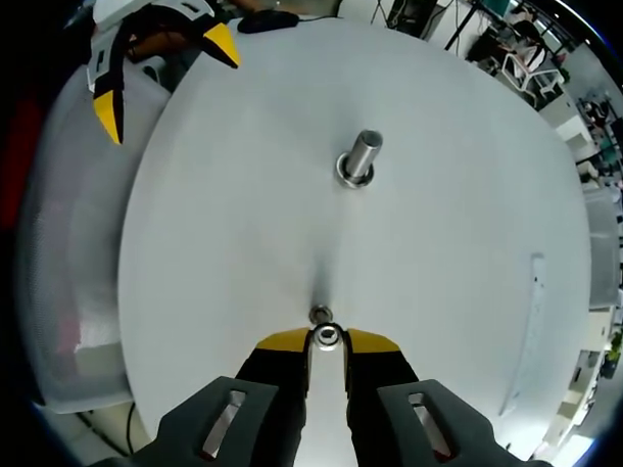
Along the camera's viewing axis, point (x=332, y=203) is 20.1 cm out.
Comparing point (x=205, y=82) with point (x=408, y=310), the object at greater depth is point (x=205, y=82).
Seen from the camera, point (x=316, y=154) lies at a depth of 20.9 cm.
